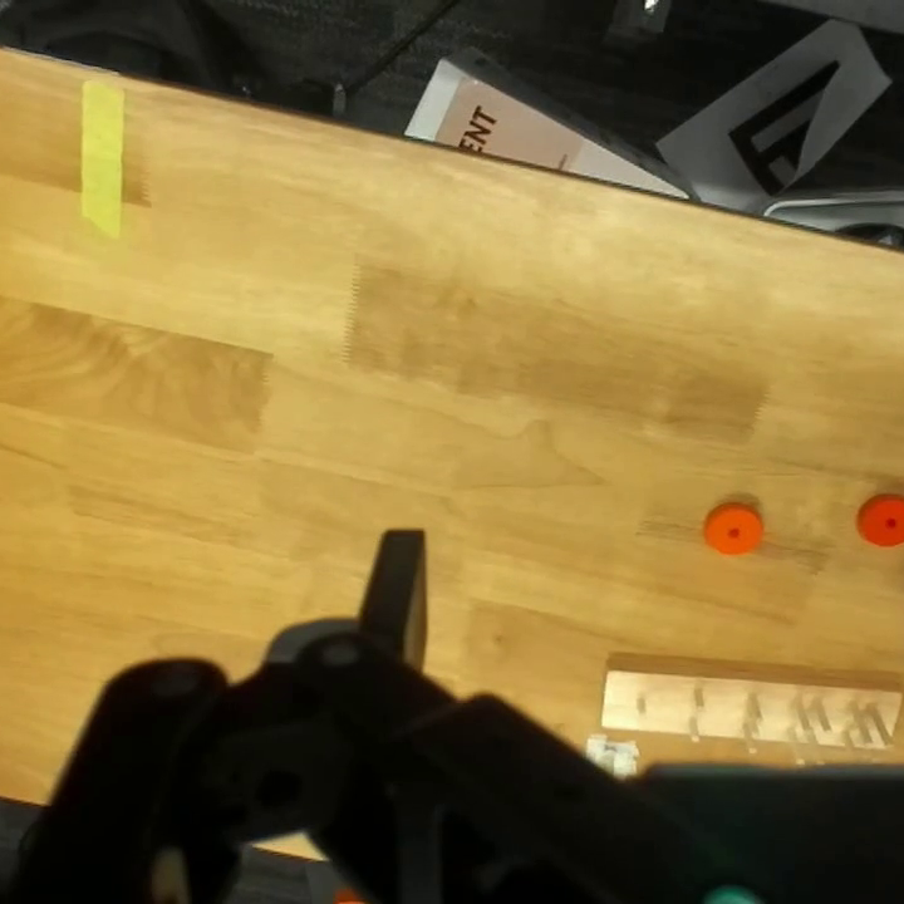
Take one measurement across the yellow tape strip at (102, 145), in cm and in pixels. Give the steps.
Physical size ≈ 8.6 cm
Edges: (101, 228), (103, 83)
Apparent size = √((103 - 101)² + (228 - 83)²) = 145 px
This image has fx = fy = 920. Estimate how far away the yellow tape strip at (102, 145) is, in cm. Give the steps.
Distance from the camera = focal length · physical size / apparent size = 920 · 8.6 / 145 = 54.6 cm
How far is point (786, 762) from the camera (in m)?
0.715
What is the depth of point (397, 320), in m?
0.591
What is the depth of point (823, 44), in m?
1.171
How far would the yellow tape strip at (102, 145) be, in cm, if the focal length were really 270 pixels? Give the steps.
Distance from the camera = focal length · physical size / apparent size = 270 · 8.6 / 145 = 16.0 cm
